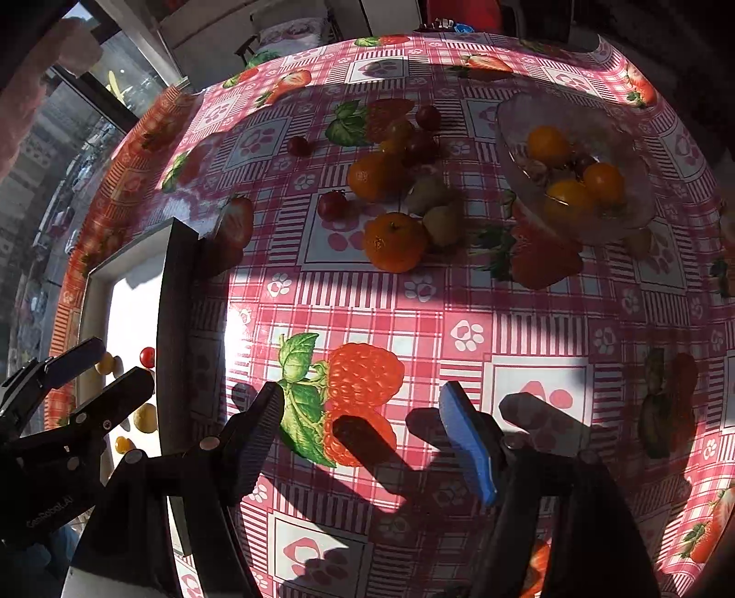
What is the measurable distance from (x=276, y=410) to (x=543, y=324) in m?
0.153

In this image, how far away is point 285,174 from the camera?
0.226m

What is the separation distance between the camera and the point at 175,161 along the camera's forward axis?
0.992 feet

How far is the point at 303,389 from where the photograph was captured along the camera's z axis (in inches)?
6.74

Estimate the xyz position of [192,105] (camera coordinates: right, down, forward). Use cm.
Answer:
(-31.9, -39.7, 35.5)

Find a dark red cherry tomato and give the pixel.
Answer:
(331,204)

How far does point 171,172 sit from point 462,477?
0.466 m

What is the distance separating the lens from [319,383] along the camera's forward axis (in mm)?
170

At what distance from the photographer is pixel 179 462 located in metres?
0.064

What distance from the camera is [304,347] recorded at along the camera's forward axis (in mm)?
178

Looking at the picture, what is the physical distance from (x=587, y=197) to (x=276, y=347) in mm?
227

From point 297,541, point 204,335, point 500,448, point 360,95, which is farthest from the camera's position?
point 360,95

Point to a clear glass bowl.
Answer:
[638, 215]

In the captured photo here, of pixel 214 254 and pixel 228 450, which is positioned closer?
pixel 228 450

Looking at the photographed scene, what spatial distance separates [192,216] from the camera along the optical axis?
248 mm

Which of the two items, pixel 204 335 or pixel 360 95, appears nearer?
pixel 204 335

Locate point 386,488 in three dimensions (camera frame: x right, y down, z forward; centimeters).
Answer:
(1.5, 10.3, 14.4)

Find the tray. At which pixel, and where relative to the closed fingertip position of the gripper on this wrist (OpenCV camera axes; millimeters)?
(168,294), offset (-159, -52, 64)

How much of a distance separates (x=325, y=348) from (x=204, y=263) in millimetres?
144

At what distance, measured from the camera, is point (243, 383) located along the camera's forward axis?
0.601 ft
